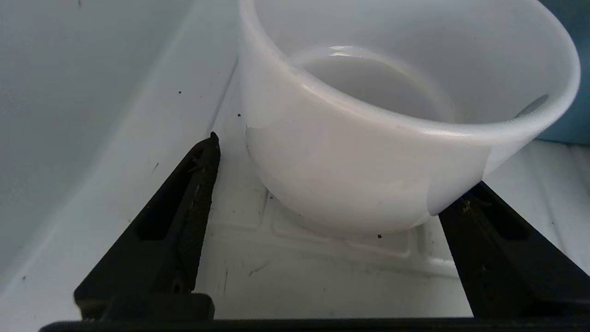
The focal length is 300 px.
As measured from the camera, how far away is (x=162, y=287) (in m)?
0.067

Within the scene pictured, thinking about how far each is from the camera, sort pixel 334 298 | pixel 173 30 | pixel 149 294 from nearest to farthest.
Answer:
pixel 149 294 → pixel 334 298 → pixel 173 30

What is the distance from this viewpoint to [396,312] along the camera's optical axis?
10.6cm

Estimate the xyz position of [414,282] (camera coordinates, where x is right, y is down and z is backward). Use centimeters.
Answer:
(4.5, 4.3, -11.0)

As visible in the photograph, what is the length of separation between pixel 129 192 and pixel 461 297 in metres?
0.132

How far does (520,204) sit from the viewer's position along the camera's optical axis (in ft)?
0.426

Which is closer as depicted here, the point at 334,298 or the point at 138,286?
the point at 138,286

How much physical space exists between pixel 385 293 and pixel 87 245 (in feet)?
0.354

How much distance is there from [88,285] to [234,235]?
0.053 m

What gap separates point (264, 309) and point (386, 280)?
45 mm

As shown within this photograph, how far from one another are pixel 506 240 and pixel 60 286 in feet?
0.442

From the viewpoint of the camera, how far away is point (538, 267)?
0.224 ft

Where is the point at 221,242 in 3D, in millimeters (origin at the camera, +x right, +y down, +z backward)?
(-27, 28, -109)

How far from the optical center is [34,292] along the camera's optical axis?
0.097 m

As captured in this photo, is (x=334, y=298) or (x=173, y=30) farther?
(x=173, y=30)

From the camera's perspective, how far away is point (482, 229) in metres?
0.080

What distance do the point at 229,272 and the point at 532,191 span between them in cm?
13.5

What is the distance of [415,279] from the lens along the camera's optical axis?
0.363 ft

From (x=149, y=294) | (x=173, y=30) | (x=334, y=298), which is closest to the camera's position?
(x=149, y=294)

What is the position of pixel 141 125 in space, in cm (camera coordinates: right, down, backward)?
(-6.6, -1.8, -12.9)

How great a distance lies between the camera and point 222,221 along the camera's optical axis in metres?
0.113

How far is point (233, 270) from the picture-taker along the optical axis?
0.105m
